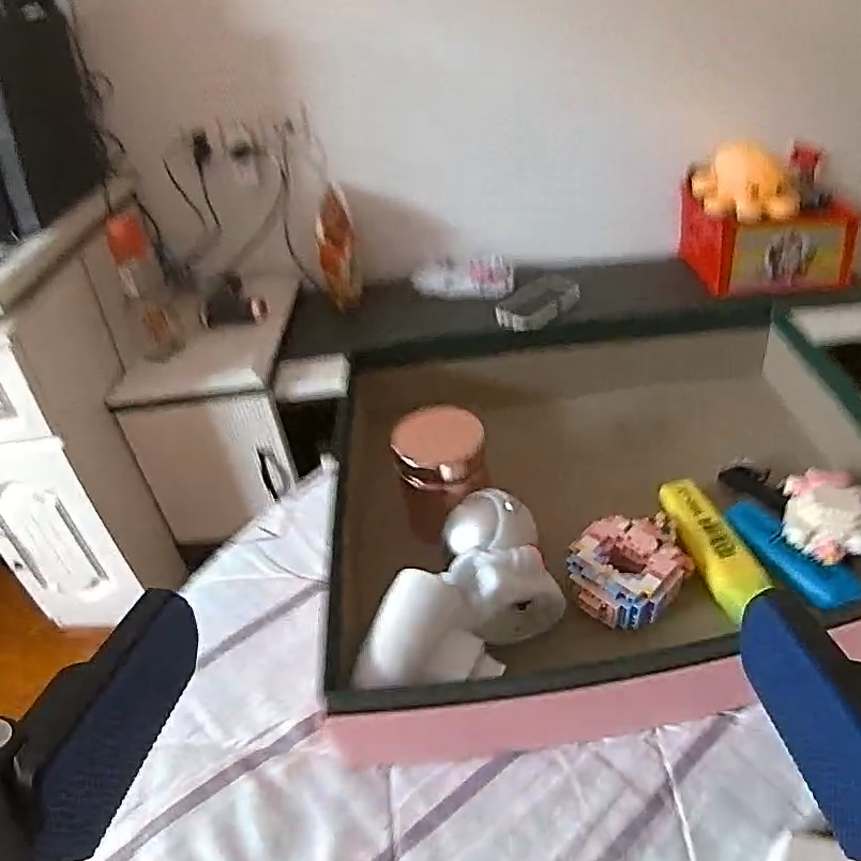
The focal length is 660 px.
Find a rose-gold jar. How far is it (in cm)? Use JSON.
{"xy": [439, 440], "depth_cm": 31.3}
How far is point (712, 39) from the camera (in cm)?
107.0
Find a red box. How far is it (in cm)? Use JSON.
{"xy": [809, 252], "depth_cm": 110.9}
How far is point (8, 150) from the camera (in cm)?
78.3
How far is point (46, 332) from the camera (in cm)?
83.2
